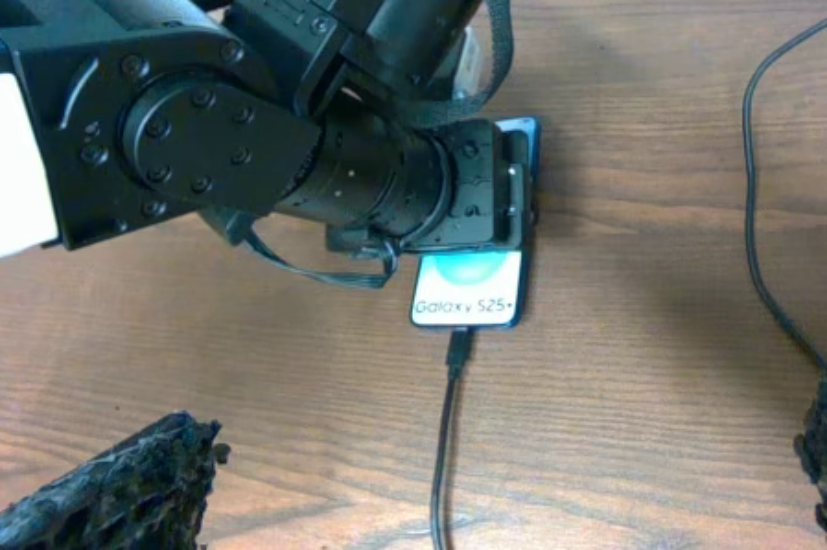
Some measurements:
<question>In the direction the gripper is pointing, how far off is the phone?</question>
<answer>26.5 centimetres</answer>
<question>What direction, left or right, puts the gripper in line with the phone?</question>
<answer>left</answer>
